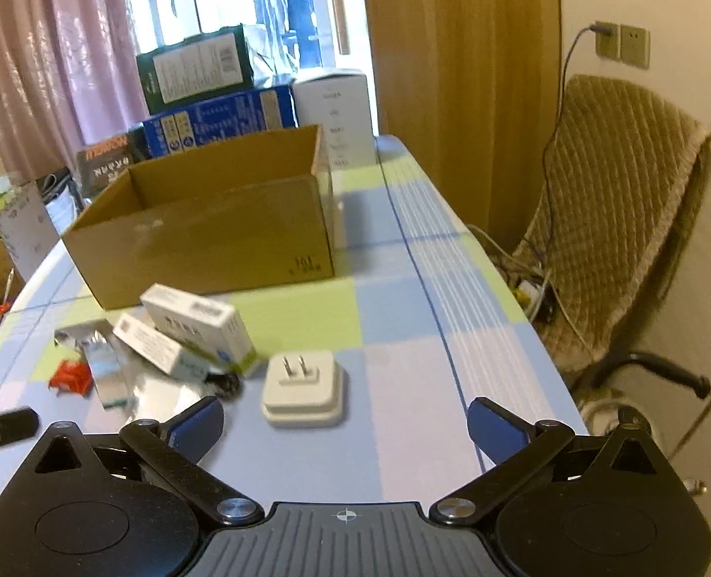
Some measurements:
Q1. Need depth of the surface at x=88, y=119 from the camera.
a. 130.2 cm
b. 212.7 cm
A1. a.

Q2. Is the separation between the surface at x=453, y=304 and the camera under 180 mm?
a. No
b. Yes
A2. a.

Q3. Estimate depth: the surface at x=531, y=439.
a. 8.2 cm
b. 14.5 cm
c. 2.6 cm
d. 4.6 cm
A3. a.

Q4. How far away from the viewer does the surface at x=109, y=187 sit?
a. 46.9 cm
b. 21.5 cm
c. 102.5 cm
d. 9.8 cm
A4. a.

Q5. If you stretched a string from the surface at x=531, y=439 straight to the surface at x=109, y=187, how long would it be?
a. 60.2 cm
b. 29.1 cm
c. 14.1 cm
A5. a.

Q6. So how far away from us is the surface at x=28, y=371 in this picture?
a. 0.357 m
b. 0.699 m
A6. a.

